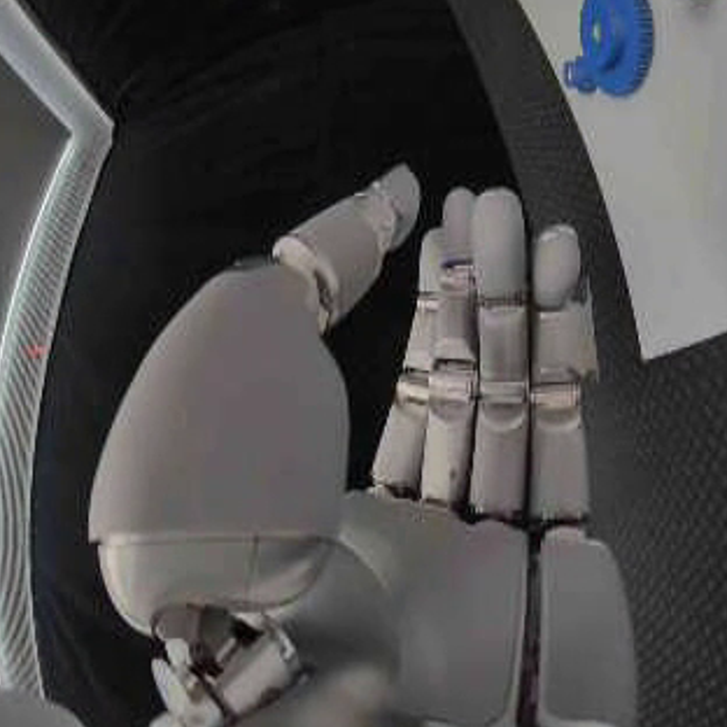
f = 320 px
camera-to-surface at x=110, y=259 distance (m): 1.129
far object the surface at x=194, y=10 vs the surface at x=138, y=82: surface at x=138, y=82
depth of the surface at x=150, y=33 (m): 0.847
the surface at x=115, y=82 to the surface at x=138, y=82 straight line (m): 0.122
